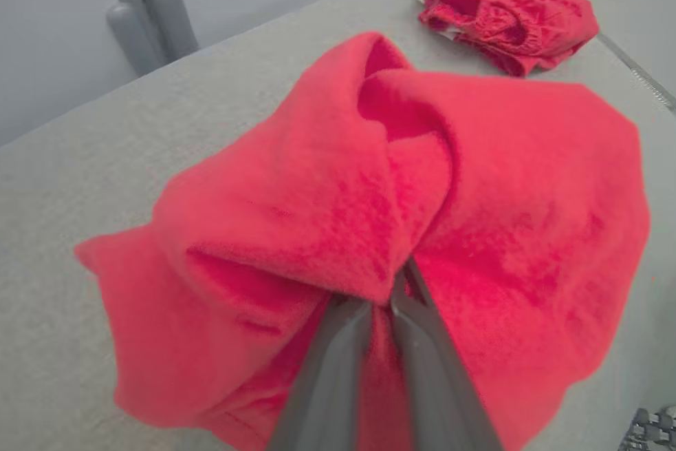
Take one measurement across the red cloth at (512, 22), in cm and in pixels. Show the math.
Real size ~ 18.5 cm
Endpoints: (422, 22), (596, 22)
Size in the image = 596 - 422 = 174 px
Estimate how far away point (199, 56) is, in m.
0.295
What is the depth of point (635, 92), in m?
0.413
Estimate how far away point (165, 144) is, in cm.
24.6
